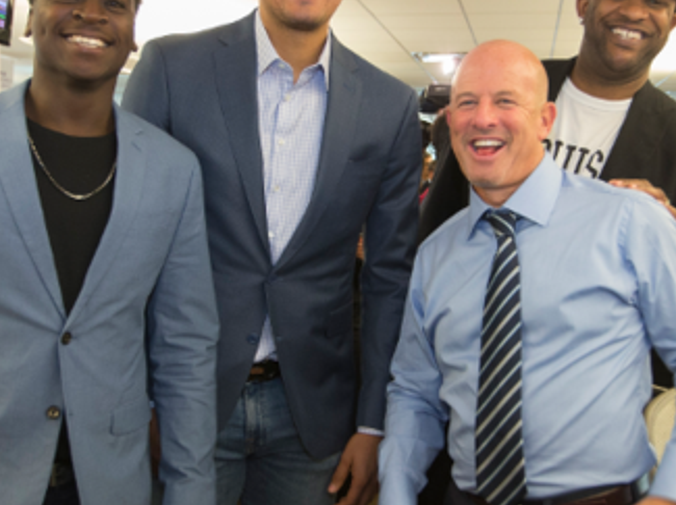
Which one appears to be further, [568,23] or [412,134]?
[568,23]

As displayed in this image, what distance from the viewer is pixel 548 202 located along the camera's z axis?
157 cm

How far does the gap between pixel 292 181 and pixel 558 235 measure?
0.51 m

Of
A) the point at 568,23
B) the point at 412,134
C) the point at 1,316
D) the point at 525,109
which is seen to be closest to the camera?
the point at 1,316

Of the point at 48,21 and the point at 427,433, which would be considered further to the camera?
the point at 427,433

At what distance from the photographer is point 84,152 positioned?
1.46 meters

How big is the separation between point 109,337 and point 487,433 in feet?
2.11

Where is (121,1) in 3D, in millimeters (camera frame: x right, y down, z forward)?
(-358, -415, 1458)

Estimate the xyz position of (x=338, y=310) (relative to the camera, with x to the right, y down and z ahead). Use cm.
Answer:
(0, 12, 177)

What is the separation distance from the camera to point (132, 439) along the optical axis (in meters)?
1.43

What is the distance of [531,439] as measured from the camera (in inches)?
58.6

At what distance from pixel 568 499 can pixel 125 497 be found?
0.71 m

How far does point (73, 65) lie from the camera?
1398mm

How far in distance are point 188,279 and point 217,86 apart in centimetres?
42

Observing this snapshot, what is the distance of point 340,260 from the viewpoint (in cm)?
178

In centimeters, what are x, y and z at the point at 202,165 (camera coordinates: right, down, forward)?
(-26, -17, 169)

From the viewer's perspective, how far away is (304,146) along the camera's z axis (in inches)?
69.7

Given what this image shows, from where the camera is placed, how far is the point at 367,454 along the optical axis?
1766 millimetres

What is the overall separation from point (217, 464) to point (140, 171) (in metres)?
0.60

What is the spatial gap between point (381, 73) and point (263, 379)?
0.69 metres

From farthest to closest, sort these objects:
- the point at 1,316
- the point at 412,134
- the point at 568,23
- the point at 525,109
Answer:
1. the point at 568,23
2. the point at 412,134
3. the point at 525,109
4. the point at 1,316

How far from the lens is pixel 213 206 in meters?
1.68

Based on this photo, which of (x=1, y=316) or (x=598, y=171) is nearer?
(x=1, y=316)
